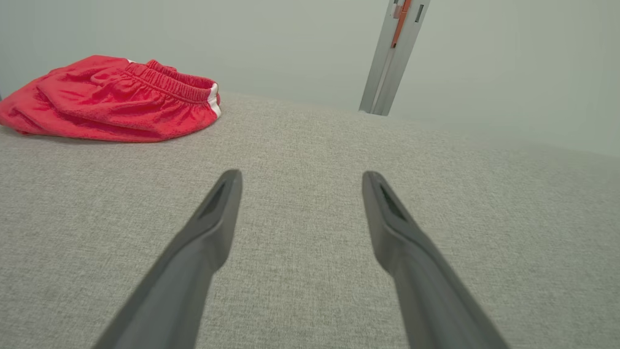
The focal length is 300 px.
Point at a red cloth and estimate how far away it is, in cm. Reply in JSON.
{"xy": [103, 99], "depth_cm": 30.3}
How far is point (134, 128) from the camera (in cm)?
28.5
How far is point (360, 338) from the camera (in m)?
0.176
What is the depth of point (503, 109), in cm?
73.8
